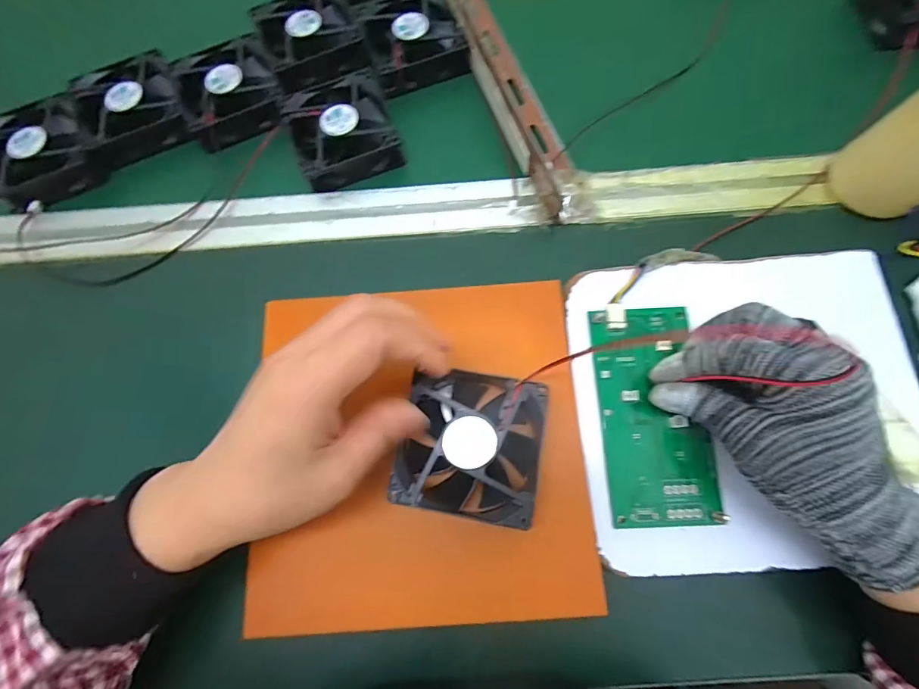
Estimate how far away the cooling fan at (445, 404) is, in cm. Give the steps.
Endpoints: (483, 373), (457, 515)
Real size ≈ 8.3 cm
Apparent size = √((483 - 457)² + (515 - 373)²) = 144 px
Focal length ≈ 430 px
Distance = focal length · real size / apparent size = 430 · 8.3 / 144 = 24.8 cm
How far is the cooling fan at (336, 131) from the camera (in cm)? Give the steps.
Endpoints: (324, 84), (359, 182)
Real size ≈ 8.4 cm
Apparent size = √((359 - 324)² + (182 - 84)²) = 104 px
Distance = focal length · real size / apparent size = 430 · 8.4 / 104 = 34.7 cm
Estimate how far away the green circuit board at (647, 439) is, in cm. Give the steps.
Endpoints: (641, 308), (671, 526)
Real size ≈ 13.7 cm
Apparent size = √((671 - 641)² + (526 - 308)²) = 220 px
Distance = focal length · real size / apparent size = 430 · 13.7 / 220 = 26.8 cm
